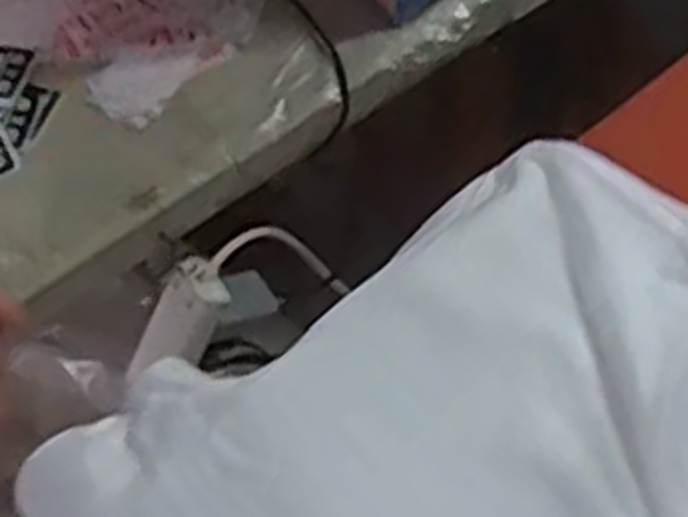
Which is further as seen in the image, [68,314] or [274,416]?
[68,314]

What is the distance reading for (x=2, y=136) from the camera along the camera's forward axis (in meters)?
0.760

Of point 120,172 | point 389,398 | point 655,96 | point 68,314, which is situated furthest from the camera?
point 68,314

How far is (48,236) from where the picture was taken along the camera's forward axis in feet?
2.351

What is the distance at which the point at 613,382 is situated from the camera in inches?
19.19

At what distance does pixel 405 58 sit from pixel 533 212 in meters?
0.253

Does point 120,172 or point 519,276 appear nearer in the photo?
point 519,276

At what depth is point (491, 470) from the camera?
18.87 inches

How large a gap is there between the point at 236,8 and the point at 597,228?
0.350 meters

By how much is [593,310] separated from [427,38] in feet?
1.000

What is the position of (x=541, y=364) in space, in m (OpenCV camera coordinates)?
(0.083, 0.045, 0.493)

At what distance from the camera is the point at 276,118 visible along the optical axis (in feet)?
2.425

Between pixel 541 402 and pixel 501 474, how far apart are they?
34 mm

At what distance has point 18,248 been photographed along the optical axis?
71.5 centimetres

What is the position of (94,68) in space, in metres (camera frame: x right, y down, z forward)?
(-0.162, -0.124, 0.772)

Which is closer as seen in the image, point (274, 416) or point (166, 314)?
point (274, 416)

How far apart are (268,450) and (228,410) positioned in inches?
1.17

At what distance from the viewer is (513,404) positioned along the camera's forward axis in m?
0.487

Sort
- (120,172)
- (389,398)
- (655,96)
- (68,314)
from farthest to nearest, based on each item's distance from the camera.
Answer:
1. (68,314)
2. (120,172)
3. (655,96)
4. (389,398)

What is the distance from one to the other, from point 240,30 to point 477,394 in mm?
366

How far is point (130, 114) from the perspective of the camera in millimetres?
749

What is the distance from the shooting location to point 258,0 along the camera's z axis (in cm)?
77.4

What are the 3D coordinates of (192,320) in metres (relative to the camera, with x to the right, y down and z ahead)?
(-0.097, 0.039, 0.775)
